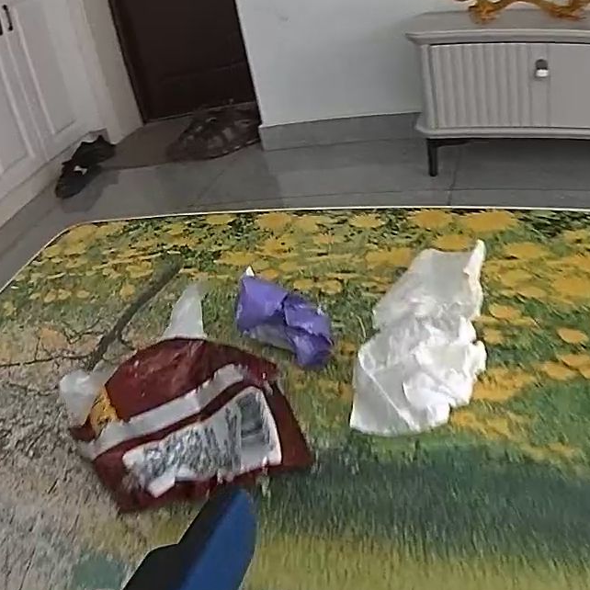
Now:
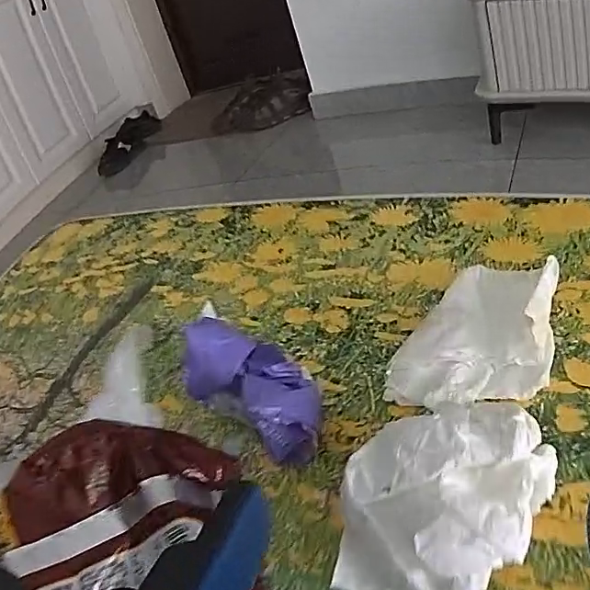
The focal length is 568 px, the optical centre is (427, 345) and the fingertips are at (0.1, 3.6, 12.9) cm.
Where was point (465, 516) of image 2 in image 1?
[432, 373]
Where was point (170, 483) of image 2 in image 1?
[237, 370]
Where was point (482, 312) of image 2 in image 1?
[434, 275]
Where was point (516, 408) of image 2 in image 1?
[459, 317]
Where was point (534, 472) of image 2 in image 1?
[472, 353]
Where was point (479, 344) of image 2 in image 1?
[433, 293]
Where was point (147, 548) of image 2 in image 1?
[219, 416]
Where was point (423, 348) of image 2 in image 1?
[396, 297]
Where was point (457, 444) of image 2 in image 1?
[426, 333]
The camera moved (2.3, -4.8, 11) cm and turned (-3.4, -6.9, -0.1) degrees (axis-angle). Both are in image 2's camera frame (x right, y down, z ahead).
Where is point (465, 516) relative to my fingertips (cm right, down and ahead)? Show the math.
In image 1: (432, 373)
Lens distortion: small
With the camera's turn undone = (432, 373) rotated by (3.4, 6.9, 0.1) degrees = (501, 339)
Disparity in y = 339 − 516 = -177 px
Pixels from centre = 339 − 345 = -6 px
Depth = (focal length × move down − pixels from centre × move ahead) ÷ disparity = (568 × (-4.8) − (-6) × 11) ÷ (-177) = (-2726.4 − (-66)) ÷ (-177) = -2660.4 ÷ (-177) = 15.0 cm
Right of the camera ≈ 1.0 cm
Down from the camera ≈ 4.7 cm
From the fingertips = (right, down, depth) − fingertips = (1.0, 4.7, 15.0) − (0.1, 3.6, 12.9) = (0.9, 1.1, 2.1) cm
If I closed now, would that point be between the fingertips? no
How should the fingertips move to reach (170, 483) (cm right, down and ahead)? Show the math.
In image 1: (237, 370)
Lens distortion: too large to triangulate
Depth by eye ≈ 16.3 cm
Right of the camera ≈ -8.2 cm
Down from the camera ≈ 4.4 cm
From the fingertips = (right, down, depth) − fingertips = (-8.2, 4.4, 16.3) − (0.1, 3.6, 12.9) = (-8.3, 0.8, 3.4) cm
If I closed now, would that point be between the fingertips? no
